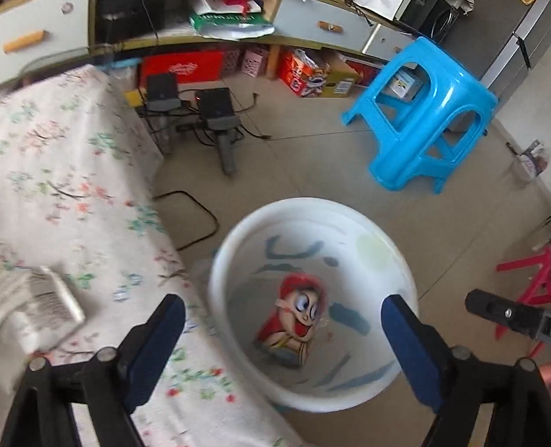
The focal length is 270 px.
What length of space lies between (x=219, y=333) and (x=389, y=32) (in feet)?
4.176

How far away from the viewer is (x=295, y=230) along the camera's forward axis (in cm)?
28.4

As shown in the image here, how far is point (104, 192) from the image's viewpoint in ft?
0.591

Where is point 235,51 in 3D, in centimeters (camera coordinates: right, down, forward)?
(-14.9, -62.1, 83.0)

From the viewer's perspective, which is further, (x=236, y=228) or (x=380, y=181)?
(x=380, y=181)

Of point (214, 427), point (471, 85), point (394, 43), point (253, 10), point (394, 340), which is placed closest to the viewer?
point (394, 340)

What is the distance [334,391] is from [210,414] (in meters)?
0.109

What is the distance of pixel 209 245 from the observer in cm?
53.5

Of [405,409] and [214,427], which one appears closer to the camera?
[214,427]

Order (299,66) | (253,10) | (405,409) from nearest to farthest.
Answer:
(405,409), (253,10), (299,66)

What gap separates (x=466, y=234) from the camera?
33.82 inches

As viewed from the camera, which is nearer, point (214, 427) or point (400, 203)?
point (214, 427)

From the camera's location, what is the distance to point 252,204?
0.621 m

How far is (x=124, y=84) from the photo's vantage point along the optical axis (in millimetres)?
646

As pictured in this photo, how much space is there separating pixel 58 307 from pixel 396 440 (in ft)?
2.140

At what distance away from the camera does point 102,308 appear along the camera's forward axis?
0.139 meters

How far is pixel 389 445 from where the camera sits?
1.305ft

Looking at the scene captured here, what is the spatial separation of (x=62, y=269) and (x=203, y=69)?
0.850 m

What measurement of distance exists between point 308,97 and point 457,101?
566 millimetres

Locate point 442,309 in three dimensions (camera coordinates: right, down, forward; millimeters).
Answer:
(474, 245, 632)

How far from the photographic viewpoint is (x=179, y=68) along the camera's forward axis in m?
0.731

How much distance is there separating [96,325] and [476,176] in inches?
66.12

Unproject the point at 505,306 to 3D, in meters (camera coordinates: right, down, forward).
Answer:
(0.154, 0.056, 0.126)
